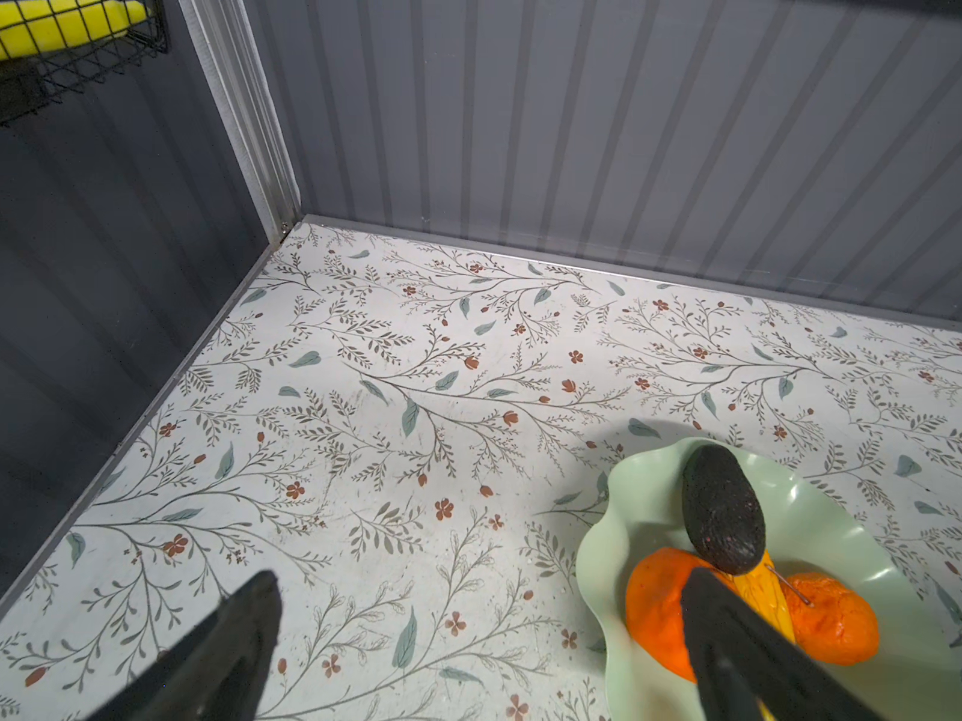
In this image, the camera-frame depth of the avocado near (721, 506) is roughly 272 millimeters.
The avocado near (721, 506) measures 50 millimeters across.
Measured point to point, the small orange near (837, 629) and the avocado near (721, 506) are 97 millimeters apart.
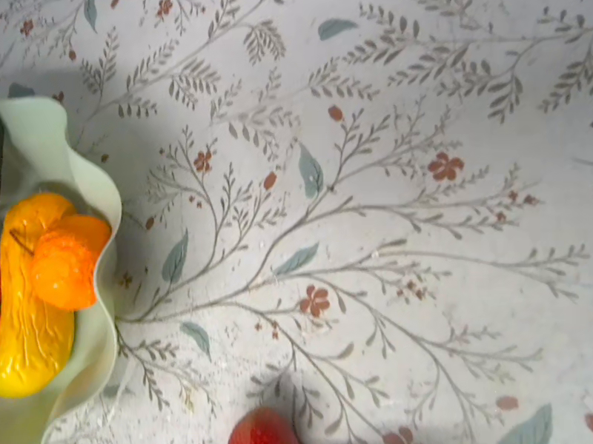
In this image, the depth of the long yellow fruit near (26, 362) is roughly 295 millimeters.
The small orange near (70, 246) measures 35 millimeters across.
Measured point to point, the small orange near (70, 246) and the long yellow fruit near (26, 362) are 77 millimeters apart.
